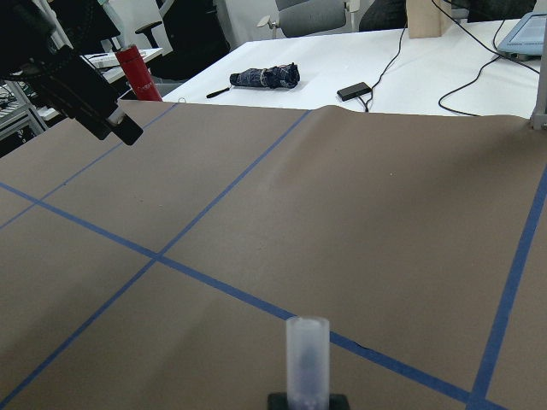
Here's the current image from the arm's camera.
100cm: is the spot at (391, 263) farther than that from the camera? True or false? False
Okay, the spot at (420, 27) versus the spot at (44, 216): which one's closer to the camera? The spot at (44, 216)
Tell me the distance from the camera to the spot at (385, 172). Roughly 53.7cm
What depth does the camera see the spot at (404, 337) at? Roughly 34.9cm
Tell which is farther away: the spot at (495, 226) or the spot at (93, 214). The spot at (93, 214)
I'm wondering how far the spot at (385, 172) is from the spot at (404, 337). Roughly 25.0cm
